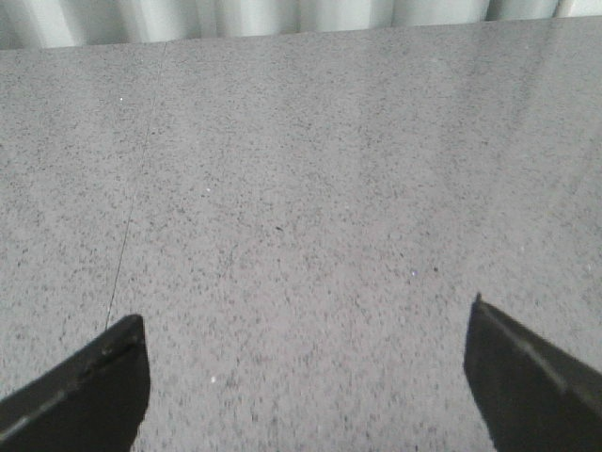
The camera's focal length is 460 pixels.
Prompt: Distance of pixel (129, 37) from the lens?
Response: Roughly 64.1 centimeters.

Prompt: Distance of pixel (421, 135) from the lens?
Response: Roughly 46.9 centimeters.

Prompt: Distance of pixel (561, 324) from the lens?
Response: Roughly 31.5 centimeters.

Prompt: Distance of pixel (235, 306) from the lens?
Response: Roughly 32.7 centimeters.

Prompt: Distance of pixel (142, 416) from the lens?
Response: Roughly 10.9 centimeters.

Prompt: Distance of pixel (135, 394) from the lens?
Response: Roughly 10.5 centimeters.

